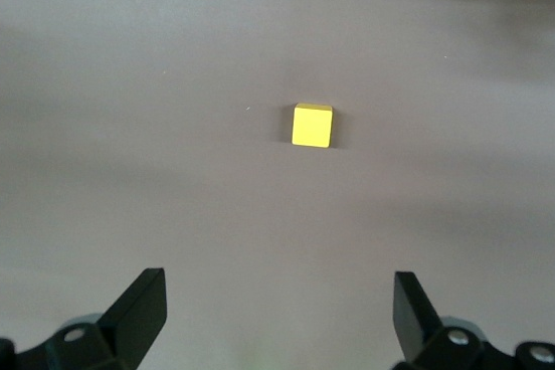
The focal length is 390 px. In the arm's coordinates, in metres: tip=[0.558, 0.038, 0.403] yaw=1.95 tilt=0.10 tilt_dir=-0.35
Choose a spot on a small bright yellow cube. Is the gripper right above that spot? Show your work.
Small bright yellow cube: at (312, 118)
Where the gripper would land: (317, 132)
Error right in the picture ≈ -0.007 m
Error up in the picture ≈ 0.019 m
Picture right, in the arm's axes = (cos(yaw), sin(yaw)) = (cos(1.95), sin(1.95)) = (-0.370, 0.929)
Picture up, in the arm's axes = (-sin(yaw), cos(yaw)) = (-0.929, -0.370)
Move = error right × picture right + error up × picture up = -0.007 × (-0.370, 0.929) + 0.019 × (-0.929, -0.370) = (-0.015, -0.014) m
Target = tip + move = (0.558, 0.038) + (-0.015, -0.014) = (0.543, 0.024) m
Distance to move = √((-0.015)² + (-0.014)²) = 0.021 m
Lined up (within 0.02 m)? 0.021 ≥ 0.02, so no
